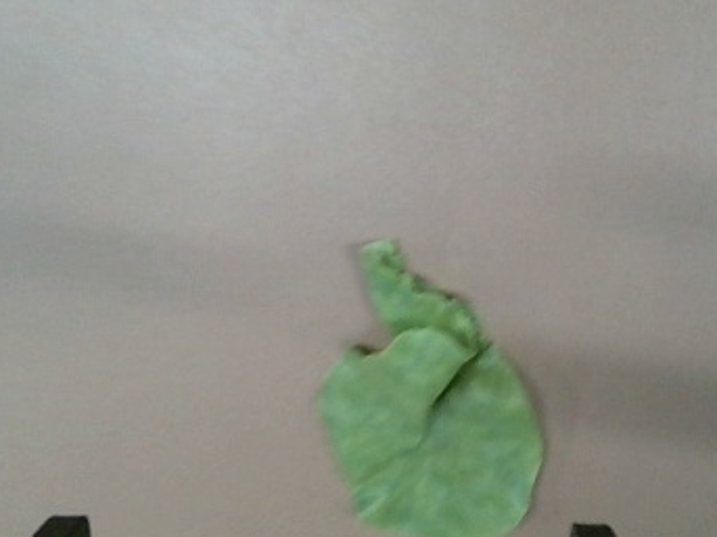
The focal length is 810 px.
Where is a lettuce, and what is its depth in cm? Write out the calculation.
Position in the image: (429, 421)
Edges: (332, 370), (540, 431)
Size in the image = √((540 − 332)² + (431 − 370)²) = 217 px
Physical size ≈ 10.2 cm
Distance = focal length × physical size / size in the image = 810 × 10.2 / 217 = 38.1 cm
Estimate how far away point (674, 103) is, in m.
0.349
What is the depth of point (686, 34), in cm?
34.3
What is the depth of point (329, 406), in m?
0.394
